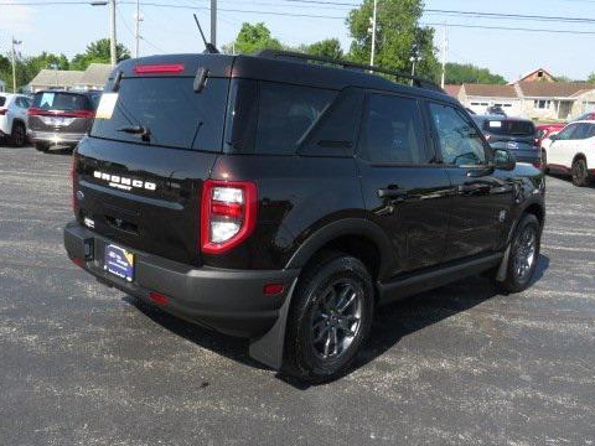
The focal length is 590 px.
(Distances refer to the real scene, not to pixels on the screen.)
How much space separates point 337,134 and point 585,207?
963 cm

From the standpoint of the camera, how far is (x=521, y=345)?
456 cm

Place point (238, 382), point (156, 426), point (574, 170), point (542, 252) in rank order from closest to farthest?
point (156, 426), point (238, 382), point (542, 252), point (574, 170)

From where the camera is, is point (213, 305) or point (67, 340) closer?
point (213, 305)

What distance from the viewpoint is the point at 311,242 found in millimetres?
3384

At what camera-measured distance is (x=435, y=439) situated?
3.16m

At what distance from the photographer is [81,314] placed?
14.9 feet

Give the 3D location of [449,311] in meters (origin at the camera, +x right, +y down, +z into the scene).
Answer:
(1.34, 0.78, 5.23)

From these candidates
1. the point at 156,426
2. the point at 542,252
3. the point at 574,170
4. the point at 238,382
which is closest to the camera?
the point at 156,426

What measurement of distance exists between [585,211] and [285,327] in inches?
376

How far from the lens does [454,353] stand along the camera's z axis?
431 cm

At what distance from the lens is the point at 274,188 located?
3.18 meters

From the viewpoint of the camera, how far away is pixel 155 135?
3534 millimetres

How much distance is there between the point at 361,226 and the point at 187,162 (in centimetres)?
116

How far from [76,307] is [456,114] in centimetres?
346

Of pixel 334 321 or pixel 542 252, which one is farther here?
pixel 542 252

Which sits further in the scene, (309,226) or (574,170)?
(574,170)

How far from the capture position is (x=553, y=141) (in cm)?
1673

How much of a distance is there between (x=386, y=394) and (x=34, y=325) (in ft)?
8.48

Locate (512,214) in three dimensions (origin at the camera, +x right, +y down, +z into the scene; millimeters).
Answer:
(1986, -75, 5501)

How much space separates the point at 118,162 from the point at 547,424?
2.97m

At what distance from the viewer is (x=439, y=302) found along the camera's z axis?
215 inches

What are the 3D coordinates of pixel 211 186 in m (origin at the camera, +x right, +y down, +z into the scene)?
(-0.45, -0.19, 3.08)
